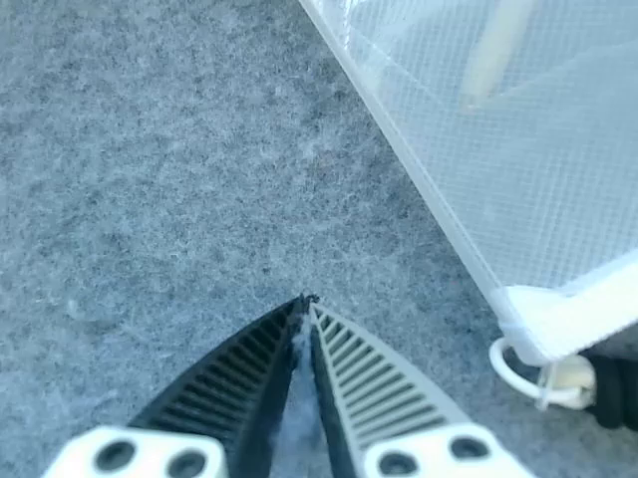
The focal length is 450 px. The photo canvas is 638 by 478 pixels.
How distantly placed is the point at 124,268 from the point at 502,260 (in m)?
0.120

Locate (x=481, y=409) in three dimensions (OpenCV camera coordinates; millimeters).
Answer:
(45, 48, 125)

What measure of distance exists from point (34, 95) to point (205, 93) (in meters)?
0.070

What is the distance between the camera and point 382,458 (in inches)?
2.98

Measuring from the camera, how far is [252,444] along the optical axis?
0.087 meters

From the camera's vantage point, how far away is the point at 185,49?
0.157 meters

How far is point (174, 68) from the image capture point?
0.157m

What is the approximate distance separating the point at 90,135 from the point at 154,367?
85mm

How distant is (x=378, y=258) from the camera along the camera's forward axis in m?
0.135

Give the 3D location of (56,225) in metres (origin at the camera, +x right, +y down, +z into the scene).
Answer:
(-0.092, -0.004, 0.158)

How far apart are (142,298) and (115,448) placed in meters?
0.077

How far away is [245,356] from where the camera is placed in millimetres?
104

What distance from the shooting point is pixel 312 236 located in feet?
0.459

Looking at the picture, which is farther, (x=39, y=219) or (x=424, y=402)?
(x=39, y=219)

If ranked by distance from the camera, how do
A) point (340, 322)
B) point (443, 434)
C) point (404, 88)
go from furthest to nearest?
point (404, 88) → point (340, 322) → point (443, 434)

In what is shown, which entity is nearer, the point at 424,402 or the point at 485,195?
the point at 424,402

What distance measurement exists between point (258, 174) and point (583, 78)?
0.334 ft

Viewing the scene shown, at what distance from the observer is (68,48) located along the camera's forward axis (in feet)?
0.551

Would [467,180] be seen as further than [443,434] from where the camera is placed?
Yes

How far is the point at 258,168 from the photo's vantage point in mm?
146

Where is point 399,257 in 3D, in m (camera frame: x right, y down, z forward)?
(0.024, 0.006, 0.134)

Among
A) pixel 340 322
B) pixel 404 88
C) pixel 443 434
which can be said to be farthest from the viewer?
pixel 404 88

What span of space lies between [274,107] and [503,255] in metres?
0.085
